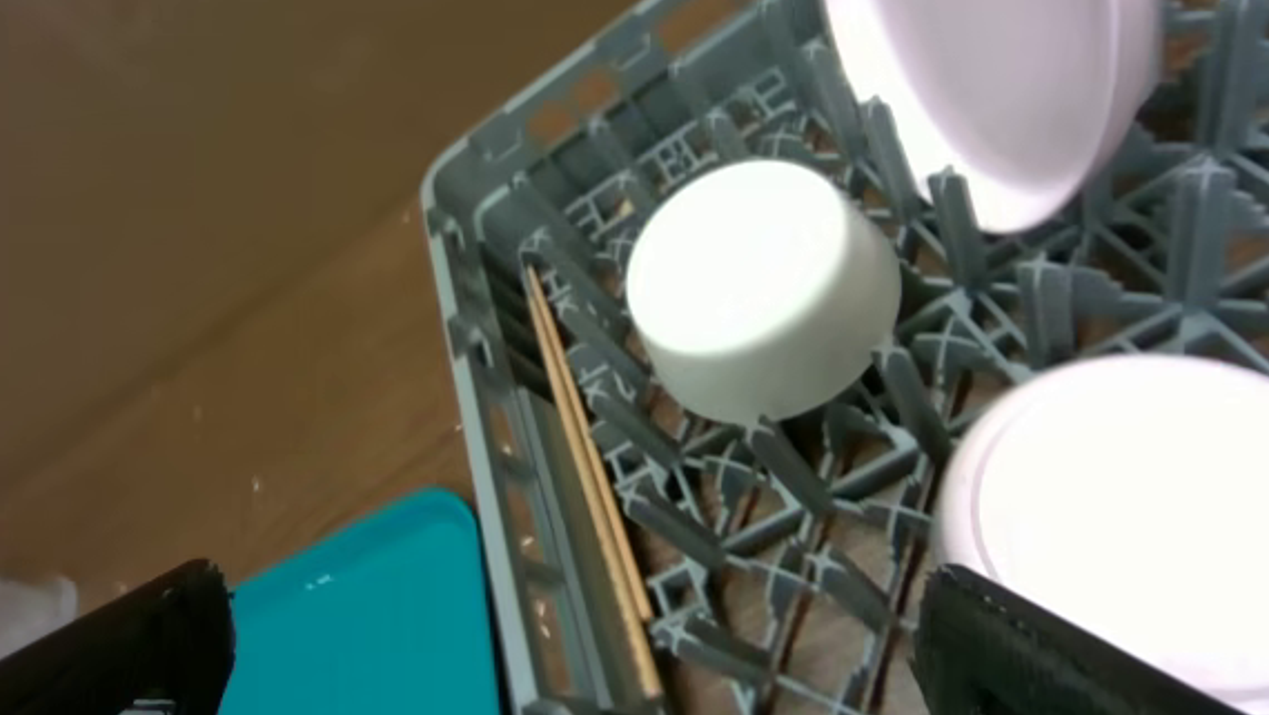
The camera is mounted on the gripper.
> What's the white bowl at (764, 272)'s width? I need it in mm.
103
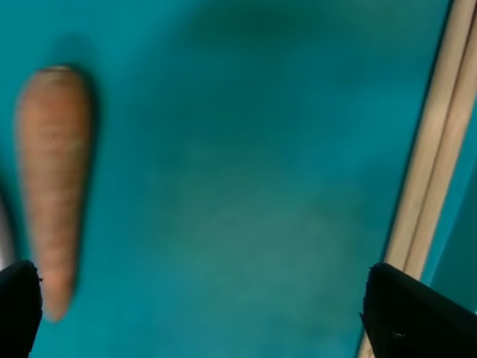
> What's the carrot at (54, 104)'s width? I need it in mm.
24
